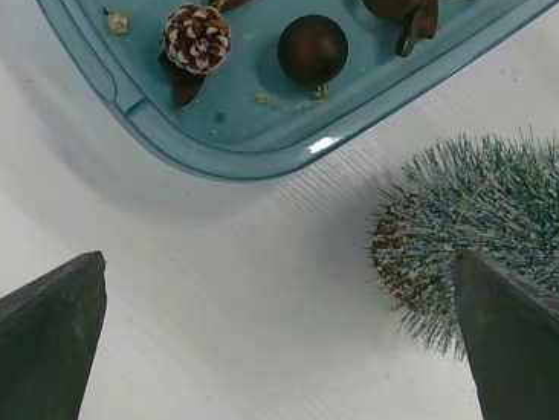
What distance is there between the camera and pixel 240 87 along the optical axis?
414mm

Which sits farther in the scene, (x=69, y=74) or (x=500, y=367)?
(x=69, y=74)

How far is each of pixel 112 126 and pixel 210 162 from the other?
10.2 cm

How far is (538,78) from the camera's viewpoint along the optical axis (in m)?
0.475

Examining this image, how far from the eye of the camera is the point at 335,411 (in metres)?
0.402

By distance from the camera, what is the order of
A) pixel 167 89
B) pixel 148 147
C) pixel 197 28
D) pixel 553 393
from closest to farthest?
pixel 553 393 < pixel 148 147 < pixel 197 28 < pixel 167 89

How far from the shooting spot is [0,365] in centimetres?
9.6

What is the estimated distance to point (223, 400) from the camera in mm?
385

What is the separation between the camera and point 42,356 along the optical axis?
0.111 meters

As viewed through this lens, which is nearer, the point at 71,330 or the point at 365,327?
the point at 71,330

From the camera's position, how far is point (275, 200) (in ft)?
1.344

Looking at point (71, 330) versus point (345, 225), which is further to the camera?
point (345, 225)

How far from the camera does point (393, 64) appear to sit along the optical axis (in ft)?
1.452

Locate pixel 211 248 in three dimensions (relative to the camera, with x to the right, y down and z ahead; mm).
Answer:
(-45, 25, 395)

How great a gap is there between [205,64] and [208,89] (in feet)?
0.105

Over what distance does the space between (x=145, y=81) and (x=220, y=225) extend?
0.108 metres

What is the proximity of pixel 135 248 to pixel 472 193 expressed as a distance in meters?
0.209

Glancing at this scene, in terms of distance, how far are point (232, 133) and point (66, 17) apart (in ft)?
0.436

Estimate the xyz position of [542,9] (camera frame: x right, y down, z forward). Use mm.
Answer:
(175, -133, 389)

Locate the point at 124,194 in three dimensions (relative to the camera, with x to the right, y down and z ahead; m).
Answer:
(-0.100, -0.010, 0.386)

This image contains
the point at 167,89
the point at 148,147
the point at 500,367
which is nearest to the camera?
the point at 500,367

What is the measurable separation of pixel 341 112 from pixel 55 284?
0.329 metres

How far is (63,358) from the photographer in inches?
4.81
